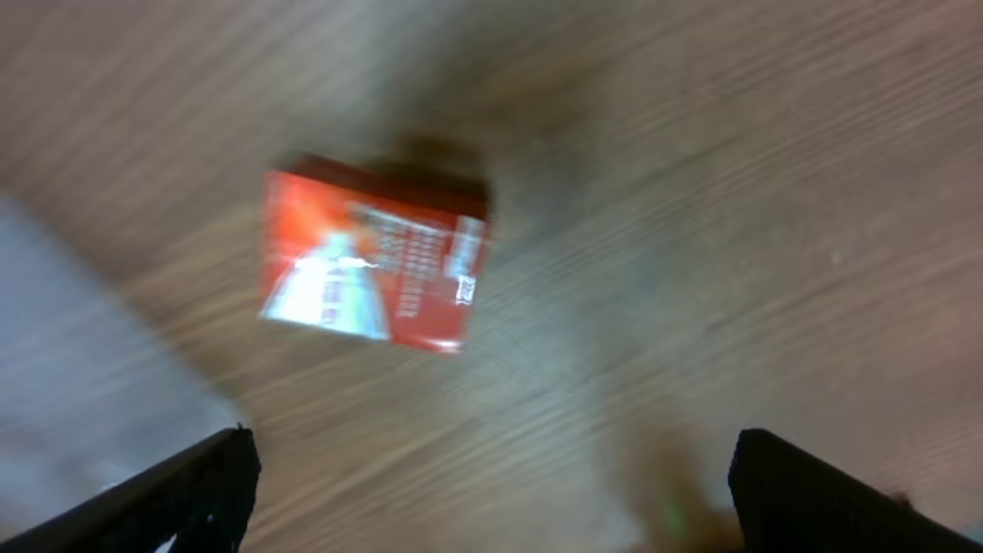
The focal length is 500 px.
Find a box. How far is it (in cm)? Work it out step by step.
Location: (377, 238)
Edge pixels: (264, 232), (478, 275)
Apparent size = sqrt((478 - 264)**2 + (275 - 232)**2) = 218 px
True size ~ 8.7 cm
Depth = focal length * true size / apparent size = 500 * 8.7 / 218 = 20.0 cm
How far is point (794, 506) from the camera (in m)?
0.075
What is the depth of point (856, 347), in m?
0.270
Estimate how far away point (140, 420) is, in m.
0.281
